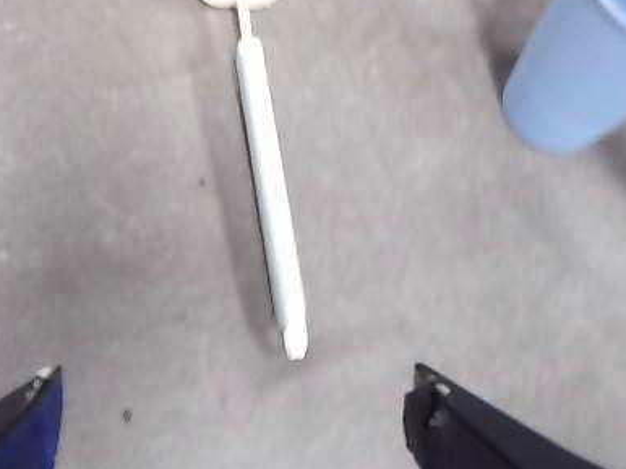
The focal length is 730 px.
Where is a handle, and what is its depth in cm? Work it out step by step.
Pixel: (261, 132)
Edges: (246, 35), (298, 359)
Apparent size = √((298 - 246)² + (359 - 35)²) = 328 px
Physical size ≈ 16.8 cm
Depth = focal length · physical size / apparent size = 730 · 16.8 / 328 = 37.4 cm
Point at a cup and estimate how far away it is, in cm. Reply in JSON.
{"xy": [615, 54], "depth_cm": 32.7}
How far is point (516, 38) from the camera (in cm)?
43.8
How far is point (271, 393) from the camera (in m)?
0.337
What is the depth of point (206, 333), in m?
0.343
